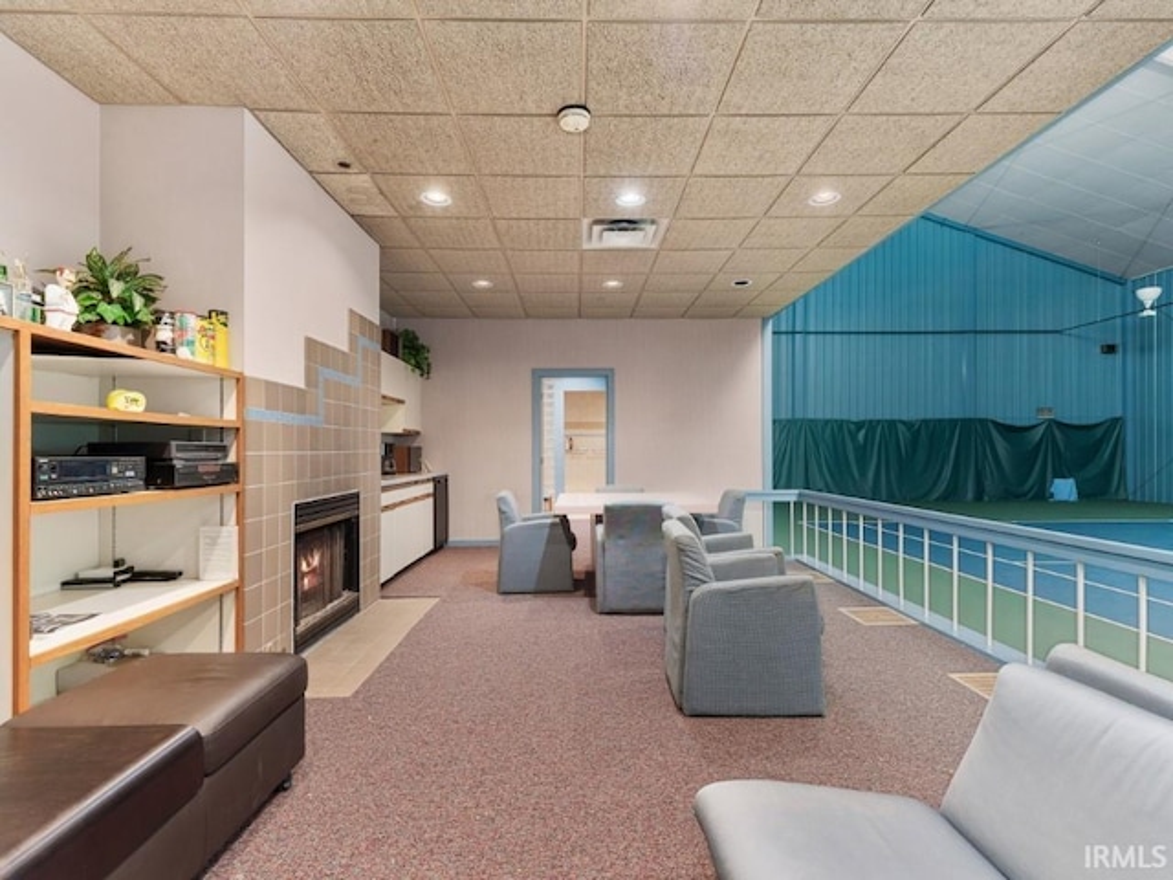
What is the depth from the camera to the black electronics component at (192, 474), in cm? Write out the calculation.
Opposite edges: (145, 474), (239, 476)
Physical size across the view ≈ 38.2 cm
Size in pixels = √((239 − 145)² + (476 − 474)²) = 94 px
Focal length ≈ 580 px
Distance = focal length × physical size ÷ size in pixels = 580 × 38.2 ÷ 94 = 235.7 cm
